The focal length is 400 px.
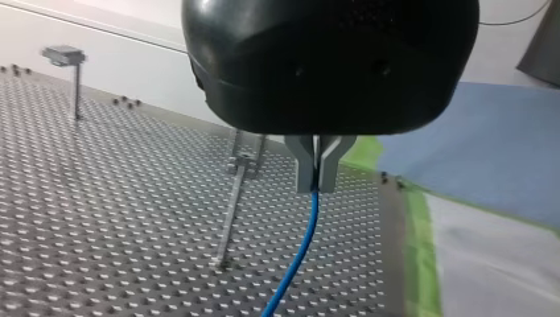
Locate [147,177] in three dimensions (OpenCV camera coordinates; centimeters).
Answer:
(-18.4, 0.9, 54.0)

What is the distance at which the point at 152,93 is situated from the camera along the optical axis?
128.3 centimetres

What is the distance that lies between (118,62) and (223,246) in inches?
41.77

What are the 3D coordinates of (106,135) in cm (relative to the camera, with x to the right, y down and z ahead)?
(-27.9, -5.6, 63.0)

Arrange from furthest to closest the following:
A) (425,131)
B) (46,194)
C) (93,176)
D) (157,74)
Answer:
(157,74)
(425,131)
(93,176)
(46,194)

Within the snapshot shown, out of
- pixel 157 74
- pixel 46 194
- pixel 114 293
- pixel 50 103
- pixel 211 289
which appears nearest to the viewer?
pixel 114 293

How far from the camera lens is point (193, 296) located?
366 mm

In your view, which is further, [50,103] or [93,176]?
[50,103]

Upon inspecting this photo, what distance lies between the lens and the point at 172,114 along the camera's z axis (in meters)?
0.79

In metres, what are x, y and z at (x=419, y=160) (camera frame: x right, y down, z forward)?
(0.319, -0.025, 0.952)

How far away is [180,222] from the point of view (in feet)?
1.53

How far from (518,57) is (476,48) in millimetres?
129

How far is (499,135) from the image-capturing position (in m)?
0.98

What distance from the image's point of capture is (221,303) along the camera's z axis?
0.37 m

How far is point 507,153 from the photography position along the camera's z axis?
938 mm

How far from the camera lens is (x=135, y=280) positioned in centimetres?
37.0

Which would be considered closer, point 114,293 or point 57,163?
point 114,293

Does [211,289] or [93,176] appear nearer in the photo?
[211,289]

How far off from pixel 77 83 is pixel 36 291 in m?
0.41

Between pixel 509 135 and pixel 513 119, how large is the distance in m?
0.06

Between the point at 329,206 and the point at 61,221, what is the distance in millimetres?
342

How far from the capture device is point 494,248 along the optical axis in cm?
61.0

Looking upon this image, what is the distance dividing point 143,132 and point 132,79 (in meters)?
0.69
